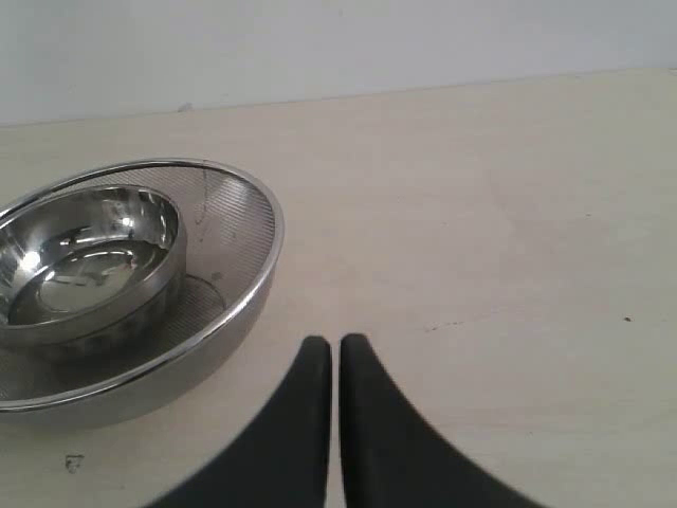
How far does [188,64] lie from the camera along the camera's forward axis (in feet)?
2.14

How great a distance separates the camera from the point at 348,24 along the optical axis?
62.5 centimetres

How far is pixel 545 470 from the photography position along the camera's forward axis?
10.41 inches

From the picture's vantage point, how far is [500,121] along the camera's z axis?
1.906 feet

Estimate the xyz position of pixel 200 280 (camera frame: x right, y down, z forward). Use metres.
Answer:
(-0.101, 0.037, 0.385)

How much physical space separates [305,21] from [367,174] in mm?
229

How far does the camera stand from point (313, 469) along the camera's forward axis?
0.07 meters

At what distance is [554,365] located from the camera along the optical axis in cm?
31.4

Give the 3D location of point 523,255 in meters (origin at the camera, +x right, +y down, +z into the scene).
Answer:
(0.140, 0.019, 0.396)

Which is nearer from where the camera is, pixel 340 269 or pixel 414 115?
pixel 340 269

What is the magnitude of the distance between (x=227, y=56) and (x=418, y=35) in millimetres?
234

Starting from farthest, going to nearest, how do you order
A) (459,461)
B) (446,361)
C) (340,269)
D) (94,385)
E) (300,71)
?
1. (300,71)
2. (340,269)
3. (446,361)
4. (94,385)
5. (459,461)

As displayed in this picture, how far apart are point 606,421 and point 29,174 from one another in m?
0.59

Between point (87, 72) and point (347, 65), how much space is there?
326mm

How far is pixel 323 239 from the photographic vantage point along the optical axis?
1.427 feet

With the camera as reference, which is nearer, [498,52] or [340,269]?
[340,269]

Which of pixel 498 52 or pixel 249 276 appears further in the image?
pixel 498 52

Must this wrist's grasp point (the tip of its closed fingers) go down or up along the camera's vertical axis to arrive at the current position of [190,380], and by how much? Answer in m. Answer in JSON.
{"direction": "down", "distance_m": 0.047}

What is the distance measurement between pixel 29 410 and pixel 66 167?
1.405 feet

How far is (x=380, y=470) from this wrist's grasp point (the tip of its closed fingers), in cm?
5.6

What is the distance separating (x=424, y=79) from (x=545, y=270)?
0.37 m

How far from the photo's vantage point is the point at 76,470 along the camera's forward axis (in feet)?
0.94

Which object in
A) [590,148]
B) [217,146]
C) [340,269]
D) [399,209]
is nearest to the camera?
[340,269]

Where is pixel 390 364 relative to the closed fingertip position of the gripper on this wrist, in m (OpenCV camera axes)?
(0.034, 0.051, 0.204)

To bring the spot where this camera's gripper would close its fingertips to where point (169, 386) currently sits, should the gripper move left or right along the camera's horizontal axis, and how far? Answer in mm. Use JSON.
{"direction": "left", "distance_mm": 84}

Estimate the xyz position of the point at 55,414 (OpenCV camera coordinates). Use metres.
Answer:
(-0.123, 0.080, 0.229)

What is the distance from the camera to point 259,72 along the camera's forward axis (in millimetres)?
661
